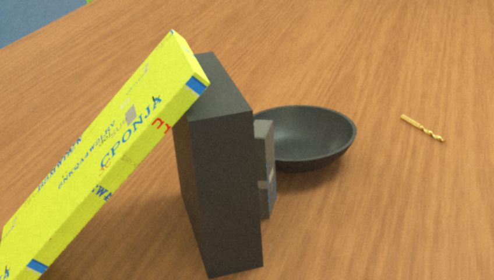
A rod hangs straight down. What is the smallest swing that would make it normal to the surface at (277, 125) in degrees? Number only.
49
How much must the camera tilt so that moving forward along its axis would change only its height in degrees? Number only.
62
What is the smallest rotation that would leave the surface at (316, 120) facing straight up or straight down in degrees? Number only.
55
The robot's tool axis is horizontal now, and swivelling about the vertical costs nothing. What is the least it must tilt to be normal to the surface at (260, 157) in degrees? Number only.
0
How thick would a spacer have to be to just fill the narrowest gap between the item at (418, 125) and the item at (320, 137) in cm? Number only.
7.1
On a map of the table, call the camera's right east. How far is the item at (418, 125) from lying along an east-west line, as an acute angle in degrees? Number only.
65
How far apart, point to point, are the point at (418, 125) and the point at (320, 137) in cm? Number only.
9.1
